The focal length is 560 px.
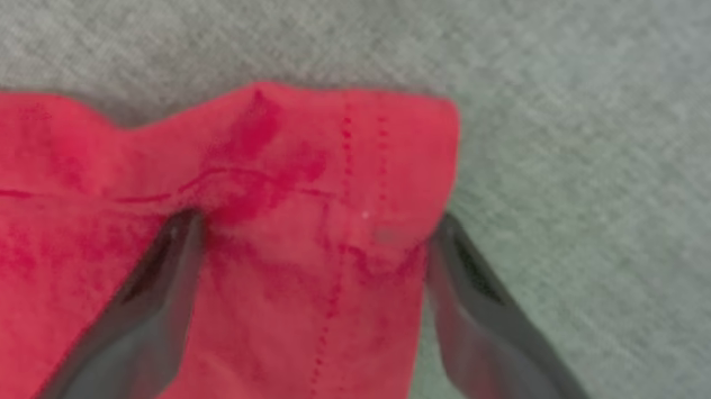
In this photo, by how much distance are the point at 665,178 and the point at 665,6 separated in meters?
0.026

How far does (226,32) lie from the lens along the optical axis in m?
0.074

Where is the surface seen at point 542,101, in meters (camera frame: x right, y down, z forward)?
(0.026, -0.014, 0.082)

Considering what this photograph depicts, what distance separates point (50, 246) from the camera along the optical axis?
9.0 cm

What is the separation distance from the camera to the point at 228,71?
76 millimetres

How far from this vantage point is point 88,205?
88 mm

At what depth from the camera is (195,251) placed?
8.7 cm

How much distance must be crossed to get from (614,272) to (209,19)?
7.5cm

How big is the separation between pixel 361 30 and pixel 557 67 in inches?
1.11

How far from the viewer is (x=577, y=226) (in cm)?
9.1

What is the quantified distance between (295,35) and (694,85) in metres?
0.058

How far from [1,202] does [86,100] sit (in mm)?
26

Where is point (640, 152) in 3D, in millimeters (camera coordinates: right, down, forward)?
(42, -7, 87)

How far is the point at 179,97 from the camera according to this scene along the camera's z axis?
3.02 inches

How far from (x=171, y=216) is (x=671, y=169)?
0.258ft

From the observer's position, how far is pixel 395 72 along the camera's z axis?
0.078 meters

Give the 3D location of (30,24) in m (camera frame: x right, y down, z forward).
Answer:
(-0.044, -0.024, 0.070)

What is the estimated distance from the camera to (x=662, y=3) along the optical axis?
0.078 m
